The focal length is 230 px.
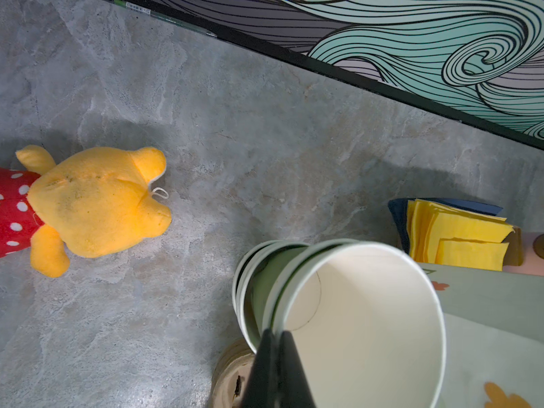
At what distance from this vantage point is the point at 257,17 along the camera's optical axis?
363 mm

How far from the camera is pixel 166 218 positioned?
243 millimetres

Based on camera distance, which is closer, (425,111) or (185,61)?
(185,61)

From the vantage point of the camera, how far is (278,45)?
1.316ft

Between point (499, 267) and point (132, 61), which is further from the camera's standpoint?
point (499, 267)

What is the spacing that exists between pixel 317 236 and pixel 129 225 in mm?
249

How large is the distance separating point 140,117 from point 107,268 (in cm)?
18.8

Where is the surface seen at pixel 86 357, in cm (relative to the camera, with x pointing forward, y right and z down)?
(26.5, -21.8, 16.9)

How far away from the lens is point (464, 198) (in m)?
0.445

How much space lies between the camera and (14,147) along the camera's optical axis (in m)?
0.273

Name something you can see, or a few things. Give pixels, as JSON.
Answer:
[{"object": "nested lidless cups", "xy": [358, 310]}]

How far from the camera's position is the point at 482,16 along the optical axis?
12.90 inches

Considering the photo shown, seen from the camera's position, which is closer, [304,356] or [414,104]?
[304,356]

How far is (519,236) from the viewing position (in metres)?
0.393

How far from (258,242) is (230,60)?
264mm

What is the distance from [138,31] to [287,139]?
25.3 cm

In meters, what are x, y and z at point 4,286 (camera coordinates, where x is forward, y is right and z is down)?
(0.254, -0.300, 0.086)

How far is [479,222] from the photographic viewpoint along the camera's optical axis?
0.339 metres
